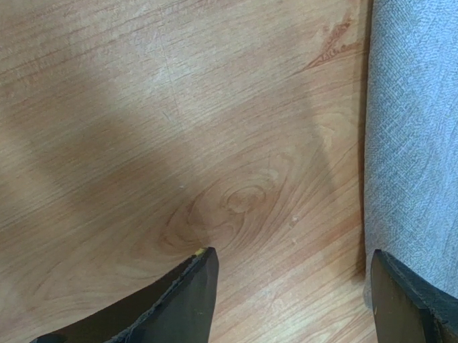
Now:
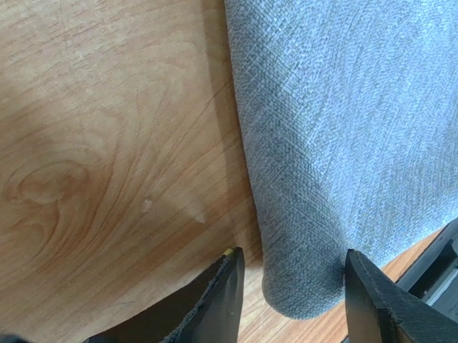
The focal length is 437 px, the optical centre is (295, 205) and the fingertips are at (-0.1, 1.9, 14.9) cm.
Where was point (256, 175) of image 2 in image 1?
[372, 209]
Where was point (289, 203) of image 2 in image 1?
[396, 231]
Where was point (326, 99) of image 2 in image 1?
[430, 158]
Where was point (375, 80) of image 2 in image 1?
out of view
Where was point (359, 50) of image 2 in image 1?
[456, 123]
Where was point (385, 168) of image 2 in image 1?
out of view
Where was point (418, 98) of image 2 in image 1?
out of view
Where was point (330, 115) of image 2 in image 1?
[431, 170]
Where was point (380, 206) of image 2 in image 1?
out of view
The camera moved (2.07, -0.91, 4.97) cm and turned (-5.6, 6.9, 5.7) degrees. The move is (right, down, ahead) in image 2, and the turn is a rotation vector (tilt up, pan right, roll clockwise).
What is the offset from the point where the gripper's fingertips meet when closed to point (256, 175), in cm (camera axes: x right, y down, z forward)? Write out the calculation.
Match in image 1: (372, 209)
Lens distortion: small
With the camera's turn undone = (372, 209) rotated by (5.6, -6.9, -5.7) degrees = (317, 161)
Shift in x = 317 - 256 = 61 px
Pixels from centre = 317 - 295 = 22 px
Depth = (focal length × move right - pixels from centre × move ahead) / shift = (437 × 2.07 - 22 × 4.97) / 61 = (904.59 - 109.34) / 61 = 795.25 / 61 = 13.0 cm
Right of the camera = (x - centre x) × depth / focal length = (256 - 295) × 13.0 / 437 = -1.2 cm
Down from the camera = (y - centre y) × depth / focal length = (175 - 205) × 13.0 / 437 = -0.9 cm
Offset = (right, down, depth) - fingertips = (-1.2, -0.9, 13.0) - (-0.1, 1.9, 14.9) = (-1.1, -2.8, -1.9) cm
Is that point where the fingertips would close? no
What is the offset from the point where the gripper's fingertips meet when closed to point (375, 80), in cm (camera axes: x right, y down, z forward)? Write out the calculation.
Match in image 1: out of view, so can't triangulate
Depth by eye ≈ 15.5 cm
Right of the camera = (x - centre x) × depth / focal length = (375 - 295) × 15.5 / 437 = 2.8 cm
Down from the camera = (y - centre y) × depth / focal length = (80 - 205) × 15.5 / 437 = -4.4 cm
Offset = (right, down, depth) - fingertips = (2.8, -4.4, 15.5) - (-0.1, 1.9, 14.9) = (2.9, -6.3, 0.6) cm
Is that point where the fingertips would close? no
